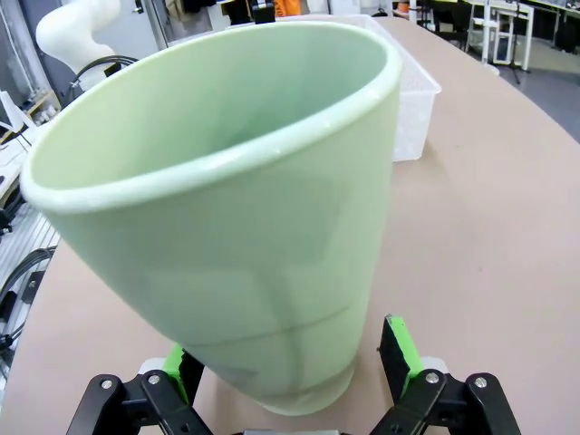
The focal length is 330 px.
Guess how far the point at 436,309 is from the lens. [m] Roughly is fine. Answer: 0.18
Note to self: check how much farther the point at 456,174 is from the camera than the point at 419,325. [m] Roughly is fine. Answer: 0.08
ok so the point at 438,396 and the point at 559,160, which one is further away from the camera in this shot Answer: point at 559,160
distance from camera to the point at 505,24, in m? Roughly is fine. Answer: 2.22
distance camera the point at 443,20
[m] Roughly is fine. Answer: 2.23
